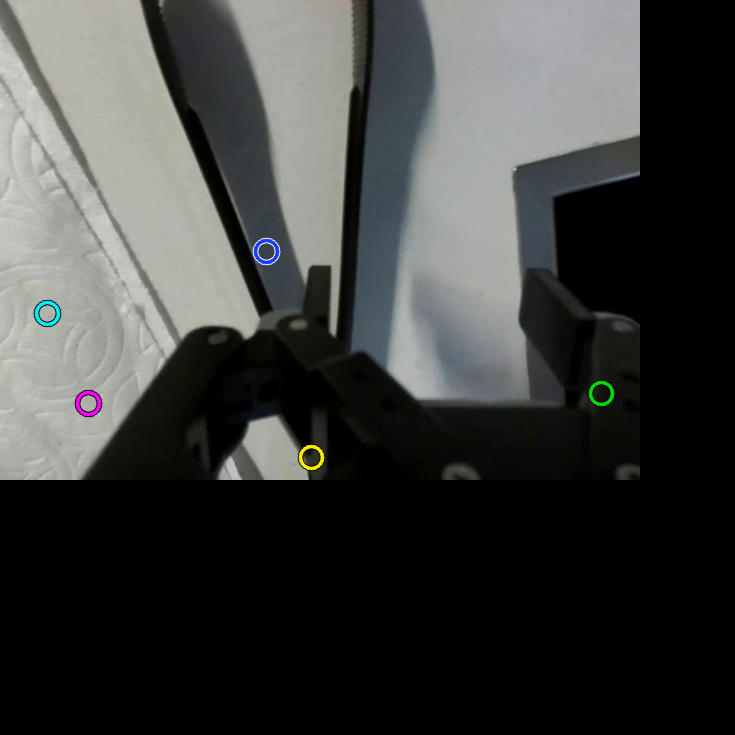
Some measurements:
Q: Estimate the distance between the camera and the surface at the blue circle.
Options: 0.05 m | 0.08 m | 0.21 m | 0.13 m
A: 0.21 m
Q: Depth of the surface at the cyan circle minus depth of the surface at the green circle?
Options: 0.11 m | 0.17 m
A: 0.11 m
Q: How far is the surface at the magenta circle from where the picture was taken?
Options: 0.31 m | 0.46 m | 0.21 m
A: 0.21 m
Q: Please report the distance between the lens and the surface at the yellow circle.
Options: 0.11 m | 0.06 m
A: 0.11 m
